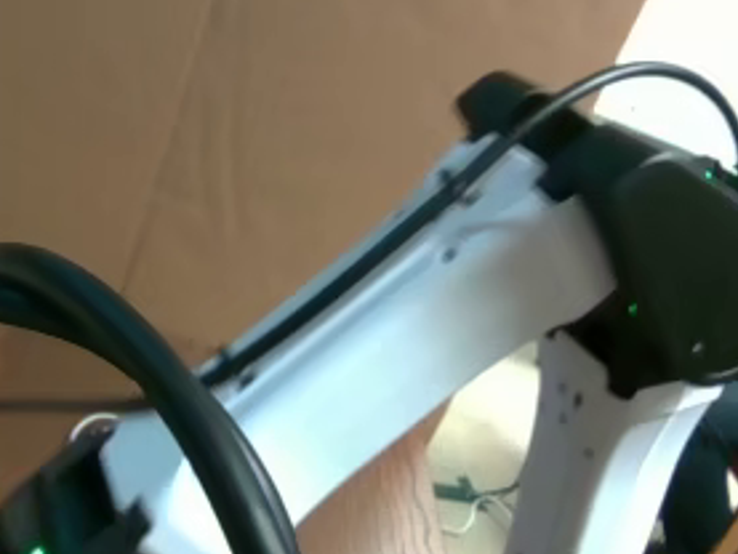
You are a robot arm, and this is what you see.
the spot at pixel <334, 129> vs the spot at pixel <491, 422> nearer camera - the spot at pixel <334, 129>
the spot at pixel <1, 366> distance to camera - 0.786 meters
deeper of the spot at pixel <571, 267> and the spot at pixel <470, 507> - the spot at pixel <470, 507>
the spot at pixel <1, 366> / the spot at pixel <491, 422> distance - 2.244 meters
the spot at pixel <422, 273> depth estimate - 0.274 meters
